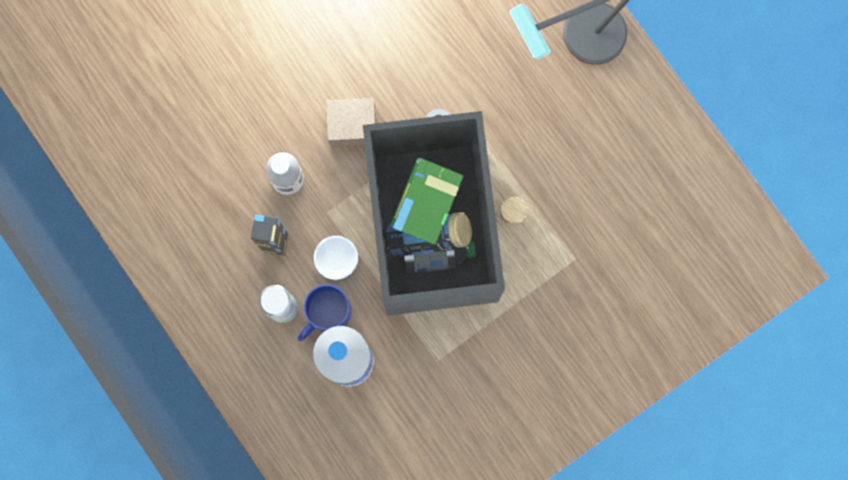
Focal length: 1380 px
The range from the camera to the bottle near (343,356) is 7 ft.
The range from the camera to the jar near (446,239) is 8 ft.
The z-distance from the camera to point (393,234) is 8 ft.
